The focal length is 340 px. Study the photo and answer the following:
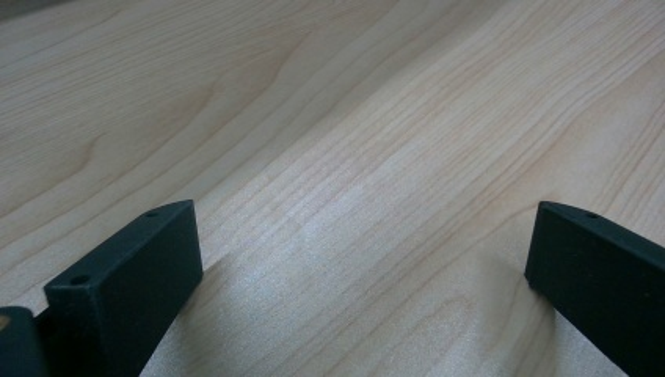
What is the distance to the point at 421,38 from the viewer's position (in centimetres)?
20.4

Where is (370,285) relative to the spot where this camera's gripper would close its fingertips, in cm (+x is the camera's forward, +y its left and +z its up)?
(1.5, -0.5, -2.9)

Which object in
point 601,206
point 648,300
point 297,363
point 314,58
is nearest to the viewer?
point 648,300

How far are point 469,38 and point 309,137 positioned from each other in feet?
0.399

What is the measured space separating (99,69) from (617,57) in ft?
0.965

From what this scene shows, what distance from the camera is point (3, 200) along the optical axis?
14.4cm

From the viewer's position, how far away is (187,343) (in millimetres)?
101

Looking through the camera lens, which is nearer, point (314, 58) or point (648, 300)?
point (648, 300)

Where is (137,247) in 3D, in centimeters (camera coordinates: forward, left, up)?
(6.8, 3.9, -1.2)

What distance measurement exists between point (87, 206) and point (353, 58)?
5.91 inches

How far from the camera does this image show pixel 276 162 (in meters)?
0.155

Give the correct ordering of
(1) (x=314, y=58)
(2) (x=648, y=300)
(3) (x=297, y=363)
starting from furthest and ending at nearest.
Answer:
(1) (x=314, y=58), (3) (x=297, y=363), (2) (x=648, y=300)

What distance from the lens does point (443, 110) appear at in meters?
0.172

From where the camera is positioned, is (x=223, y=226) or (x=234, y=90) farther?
(x=234, y=90)

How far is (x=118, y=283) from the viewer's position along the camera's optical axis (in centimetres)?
6.1

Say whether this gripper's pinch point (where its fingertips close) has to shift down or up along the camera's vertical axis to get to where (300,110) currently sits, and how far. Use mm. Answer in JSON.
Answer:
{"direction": "up", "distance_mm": 47}

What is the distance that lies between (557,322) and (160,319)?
5.12 inches

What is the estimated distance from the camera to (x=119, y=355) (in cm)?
6.2

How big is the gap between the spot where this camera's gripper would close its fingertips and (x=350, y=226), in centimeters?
2.8

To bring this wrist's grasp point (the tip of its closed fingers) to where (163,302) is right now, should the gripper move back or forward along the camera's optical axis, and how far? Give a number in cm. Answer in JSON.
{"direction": "back", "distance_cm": 3.7}

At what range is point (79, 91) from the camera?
0.585ft

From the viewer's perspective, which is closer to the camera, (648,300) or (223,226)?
(648,300)

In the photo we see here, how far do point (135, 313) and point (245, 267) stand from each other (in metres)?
0.065

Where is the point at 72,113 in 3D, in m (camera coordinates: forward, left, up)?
(0.170, 0.131, 0.038)

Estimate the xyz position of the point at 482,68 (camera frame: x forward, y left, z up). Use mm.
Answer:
(190, -84, 67)

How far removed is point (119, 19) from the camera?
21.3cm

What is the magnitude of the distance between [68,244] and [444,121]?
0.569ft
